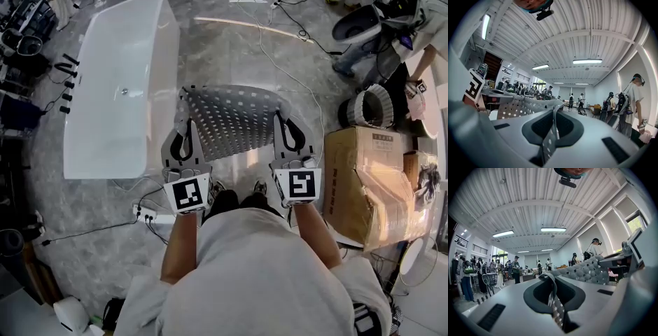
* **which farther the mat at pixel <522, 106> vs the surface at <530, 66>:** the surface at <530, 66>
* **the surface at <515, 89> depth from viewpoint:** 3.10m
* **far object the surface at <567, 57> vs the surface at <570, 65>:** the surface at <570, 65>
* **the surface at <552, 60> z-depth:** 2.45m
* **measured depth of the surface at <552, 59>:** 2.43m
